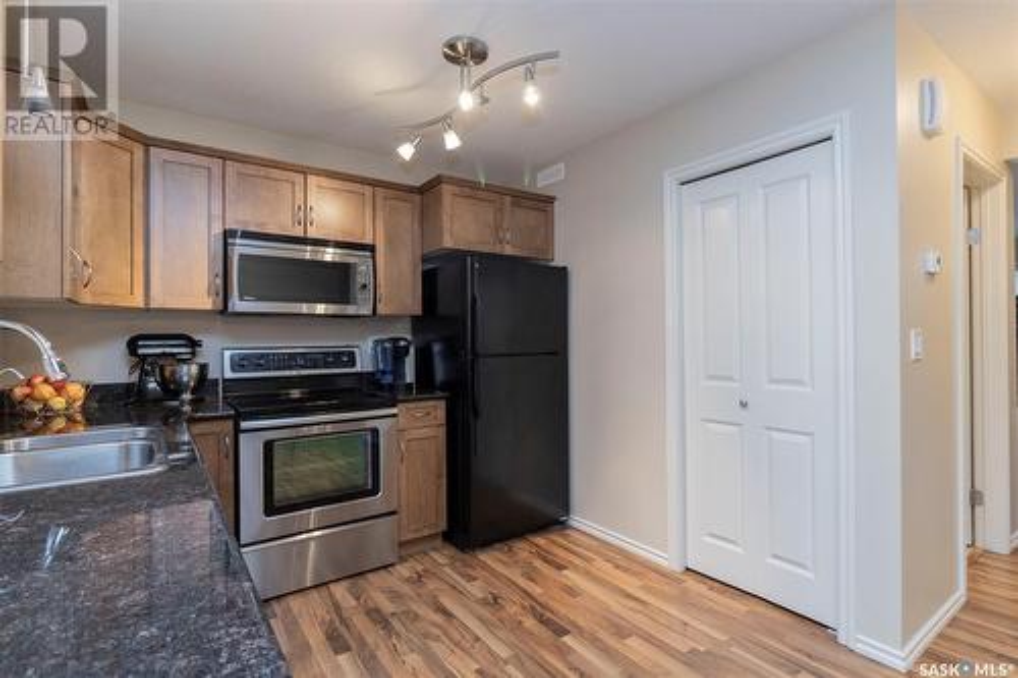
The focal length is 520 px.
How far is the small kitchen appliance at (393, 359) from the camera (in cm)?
327.0
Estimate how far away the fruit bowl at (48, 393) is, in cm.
199.6
